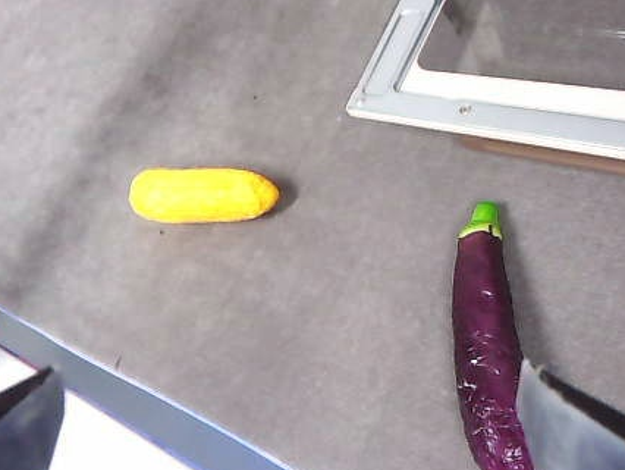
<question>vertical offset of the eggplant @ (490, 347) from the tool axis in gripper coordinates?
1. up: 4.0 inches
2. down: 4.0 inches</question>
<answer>2.</answer>
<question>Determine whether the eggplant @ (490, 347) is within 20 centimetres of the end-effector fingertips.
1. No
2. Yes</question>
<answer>1.</answer>
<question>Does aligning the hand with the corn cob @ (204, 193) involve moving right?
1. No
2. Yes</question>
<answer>1.</answer>
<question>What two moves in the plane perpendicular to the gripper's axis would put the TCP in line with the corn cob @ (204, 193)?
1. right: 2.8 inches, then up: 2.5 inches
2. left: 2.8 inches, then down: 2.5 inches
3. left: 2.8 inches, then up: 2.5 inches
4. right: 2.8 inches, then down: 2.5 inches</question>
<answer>2.</answer>
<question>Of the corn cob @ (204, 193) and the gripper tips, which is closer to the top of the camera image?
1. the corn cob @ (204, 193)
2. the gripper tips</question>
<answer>1.</answer>
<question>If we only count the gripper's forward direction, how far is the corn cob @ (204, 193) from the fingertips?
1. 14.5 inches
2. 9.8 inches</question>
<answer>1.</answer>
